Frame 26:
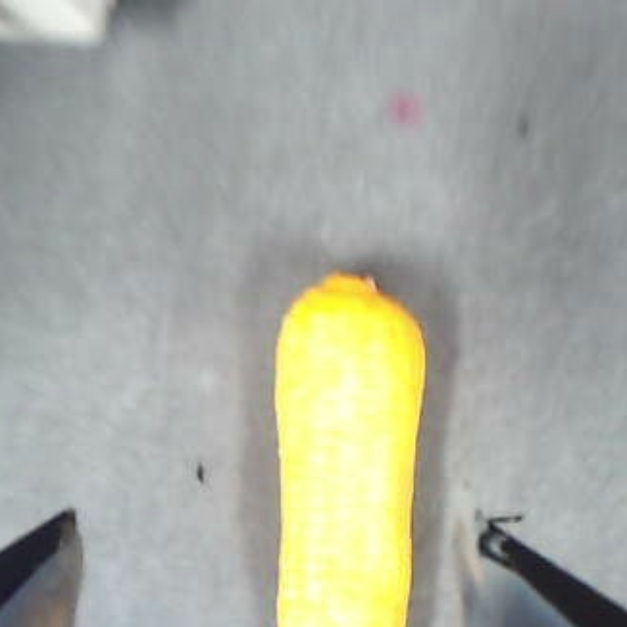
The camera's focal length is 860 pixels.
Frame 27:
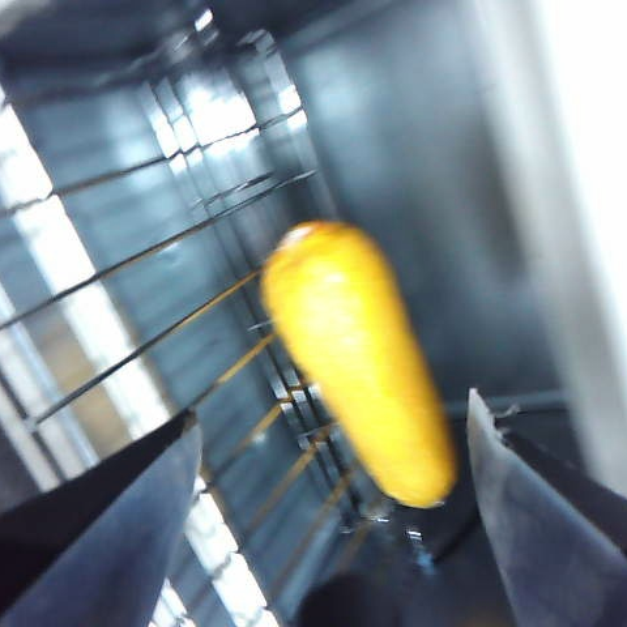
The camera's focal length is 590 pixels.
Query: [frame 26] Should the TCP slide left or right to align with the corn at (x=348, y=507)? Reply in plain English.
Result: With respect to the fingers, the corn at (x=348, y=507) is located on the right.
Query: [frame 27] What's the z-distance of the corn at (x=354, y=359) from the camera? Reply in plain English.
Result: The camera is separated from the corn at (x=354, y=359) by 21.5 cm.
